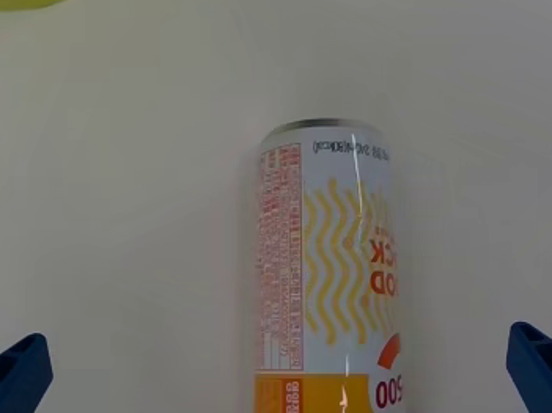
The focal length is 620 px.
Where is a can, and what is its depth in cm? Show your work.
Pixel: (331, 325)
Edge pixels: (257, 325), (401, 325)
Size in pixels = 401 - 257 = 144 px
Actual size ≈ 4.9 cm
Depth = focal length × actual size / size in pixels = 620 × 4.9 / 144 = 21.1 cm
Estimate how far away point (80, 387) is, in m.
0.246
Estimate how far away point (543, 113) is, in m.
0.262
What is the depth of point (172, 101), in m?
0.285
